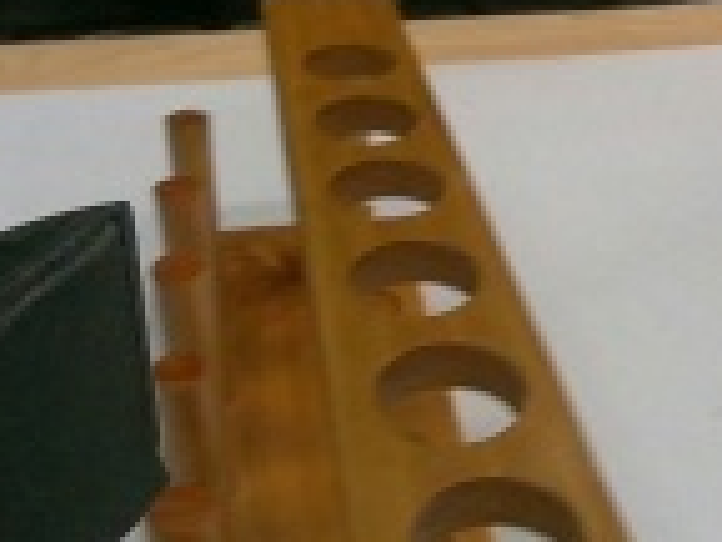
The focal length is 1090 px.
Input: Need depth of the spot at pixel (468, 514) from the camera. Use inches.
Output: 6.0 in
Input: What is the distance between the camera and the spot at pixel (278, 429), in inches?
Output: 10.3 in
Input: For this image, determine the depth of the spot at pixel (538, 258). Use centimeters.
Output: 34.1 cm
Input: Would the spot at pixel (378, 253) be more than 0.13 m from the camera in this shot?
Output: Yep
